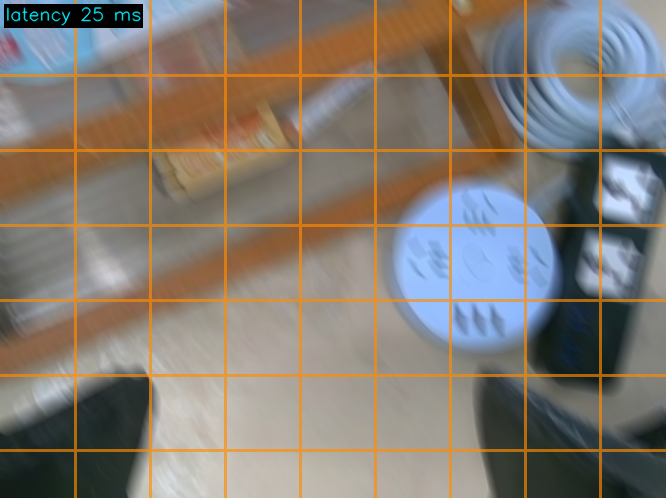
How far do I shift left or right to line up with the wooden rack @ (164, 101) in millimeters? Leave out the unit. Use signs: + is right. -66
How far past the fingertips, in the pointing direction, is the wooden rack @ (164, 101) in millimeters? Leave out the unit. 138
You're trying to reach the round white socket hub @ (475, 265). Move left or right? right
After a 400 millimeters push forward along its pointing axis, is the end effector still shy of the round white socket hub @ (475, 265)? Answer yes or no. No
